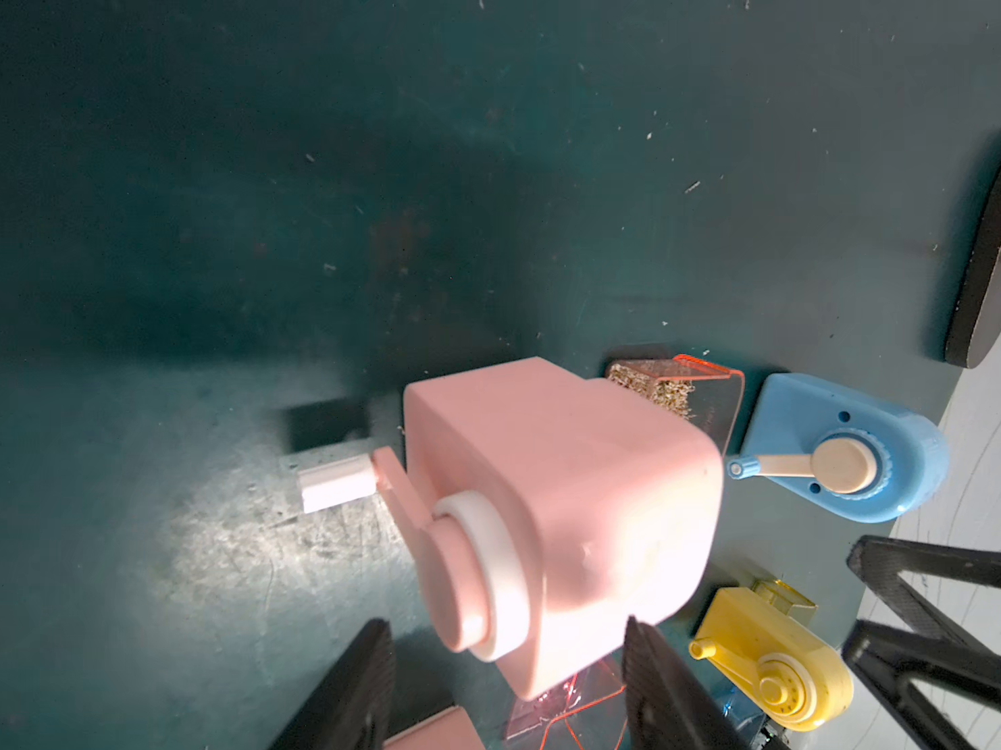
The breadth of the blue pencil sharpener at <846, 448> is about 2.3 inches.
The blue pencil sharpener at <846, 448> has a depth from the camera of 8.7 inches.
